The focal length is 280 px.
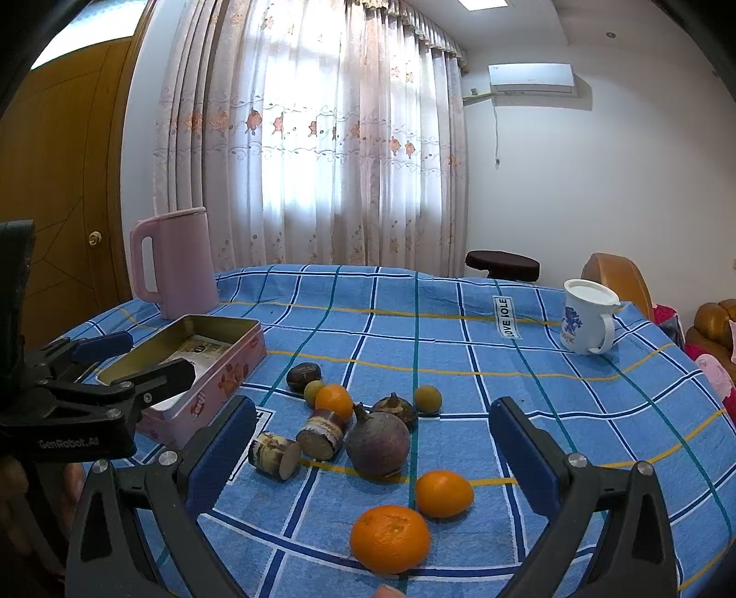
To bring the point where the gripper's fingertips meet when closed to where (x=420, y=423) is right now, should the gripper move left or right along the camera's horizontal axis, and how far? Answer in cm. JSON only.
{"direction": "right", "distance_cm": 4.6}

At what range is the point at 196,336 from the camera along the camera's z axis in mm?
387

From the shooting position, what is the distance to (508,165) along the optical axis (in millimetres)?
2048

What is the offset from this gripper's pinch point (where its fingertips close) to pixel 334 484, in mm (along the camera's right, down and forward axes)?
(-29, 90, 56)

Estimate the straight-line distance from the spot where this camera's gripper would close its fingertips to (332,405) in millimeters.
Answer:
123

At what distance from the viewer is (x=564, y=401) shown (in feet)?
0.83

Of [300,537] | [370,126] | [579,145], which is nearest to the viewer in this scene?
[300,537]

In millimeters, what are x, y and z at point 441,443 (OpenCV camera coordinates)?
(62, 111, 225)

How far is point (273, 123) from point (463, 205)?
1777mm

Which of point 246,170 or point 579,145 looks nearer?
point 246,170

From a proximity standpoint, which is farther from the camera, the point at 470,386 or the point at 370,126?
the point at 370,126

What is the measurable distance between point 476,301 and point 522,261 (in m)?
1.81

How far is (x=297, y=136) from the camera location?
45.42 inches

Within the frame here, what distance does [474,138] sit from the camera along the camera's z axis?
2127 millimetres

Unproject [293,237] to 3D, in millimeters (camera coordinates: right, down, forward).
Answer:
(-391, -401, 1349)

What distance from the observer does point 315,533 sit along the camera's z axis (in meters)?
0.14

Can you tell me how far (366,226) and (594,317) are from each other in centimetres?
142.7

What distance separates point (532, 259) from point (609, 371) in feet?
6.60

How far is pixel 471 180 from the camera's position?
2.30 meters

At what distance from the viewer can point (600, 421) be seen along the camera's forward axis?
0.699 feet

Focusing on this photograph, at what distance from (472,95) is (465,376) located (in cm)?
283.1

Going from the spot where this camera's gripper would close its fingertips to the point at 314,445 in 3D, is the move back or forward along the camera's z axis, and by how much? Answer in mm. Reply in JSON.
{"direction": "forward", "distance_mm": 74}

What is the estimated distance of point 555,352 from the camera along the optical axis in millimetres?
360

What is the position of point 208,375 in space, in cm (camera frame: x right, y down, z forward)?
(-16.2, 5.9, 24.4)

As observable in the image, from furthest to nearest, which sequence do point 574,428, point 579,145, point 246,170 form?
point 579,145 > point 246,170 > point 574,428

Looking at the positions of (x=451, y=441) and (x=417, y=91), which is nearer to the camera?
(x=451, y=441)

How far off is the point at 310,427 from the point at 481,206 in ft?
8.59
